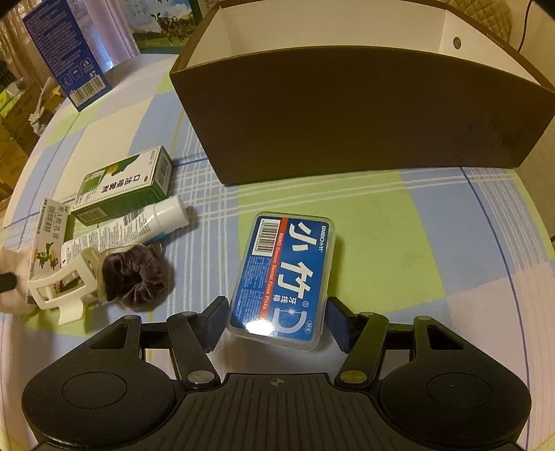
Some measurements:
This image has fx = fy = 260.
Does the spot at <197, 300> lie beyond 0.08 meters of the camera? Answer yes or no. yes
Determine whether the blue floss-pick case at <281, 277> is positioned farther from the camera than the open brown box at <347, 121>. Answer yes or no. no
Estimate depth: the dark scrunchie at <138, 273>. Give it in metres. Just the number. 0.175
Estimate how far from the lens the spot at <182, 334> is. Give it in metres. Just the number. 0.080
